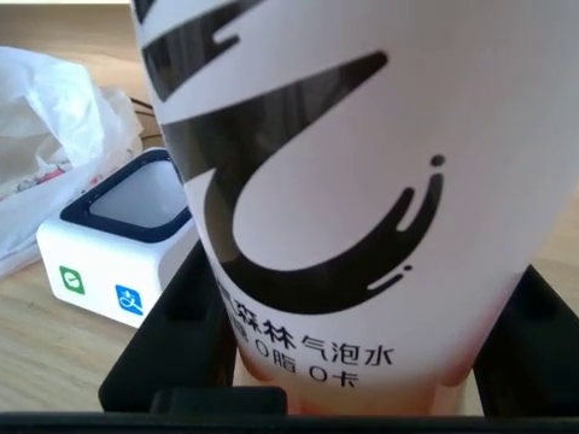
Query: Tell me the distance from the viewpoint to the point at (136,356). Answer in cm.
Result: 7
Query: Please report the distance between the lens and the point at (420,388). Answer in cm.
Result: 7
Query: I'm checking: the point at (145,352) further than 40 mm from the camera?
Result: yes
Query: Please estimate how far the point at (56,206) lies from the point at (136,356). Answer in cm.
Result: 29
